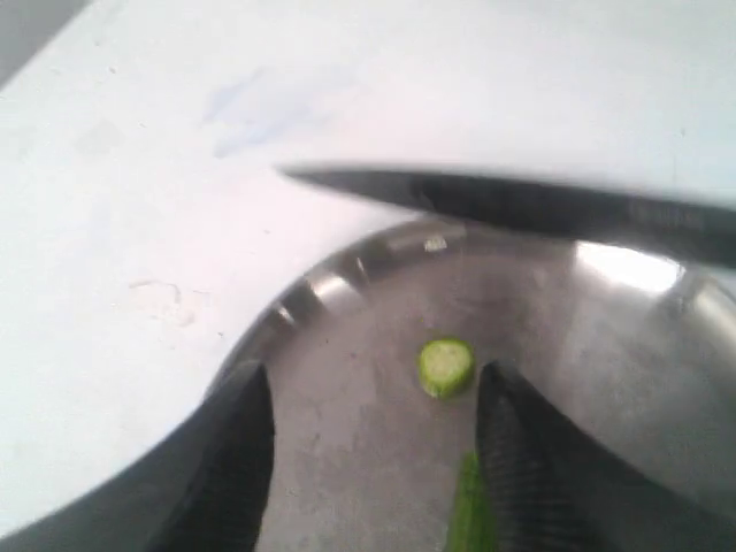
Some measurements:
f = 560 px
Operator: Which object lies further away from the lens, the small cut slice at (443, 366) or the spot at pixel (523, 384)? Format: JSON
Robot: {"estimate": "small cut slice at (443, 366)"}
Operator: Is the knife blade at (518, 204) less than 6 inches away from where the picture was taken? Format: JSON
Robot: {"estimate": false}
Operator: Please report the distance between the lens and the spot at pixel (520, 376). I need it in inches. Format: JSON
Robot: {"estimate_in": 4.2}
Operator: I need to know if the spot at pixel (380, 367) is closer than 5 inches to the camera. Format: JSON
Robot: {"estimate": false}
